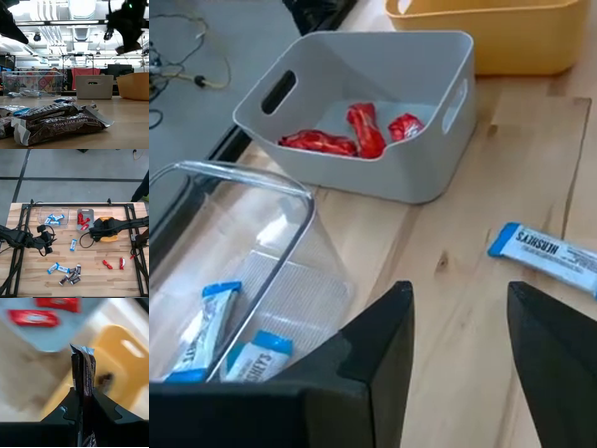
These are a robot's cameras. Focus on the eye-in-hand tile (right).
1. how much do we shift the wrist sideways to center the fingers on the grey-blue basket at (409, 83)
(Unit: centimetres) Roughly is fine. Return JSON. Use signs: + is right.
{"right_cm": -3}
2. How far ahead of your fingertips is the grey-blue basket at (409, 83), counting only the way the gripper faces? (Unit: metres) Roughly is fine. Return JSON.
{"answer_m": 0.34}
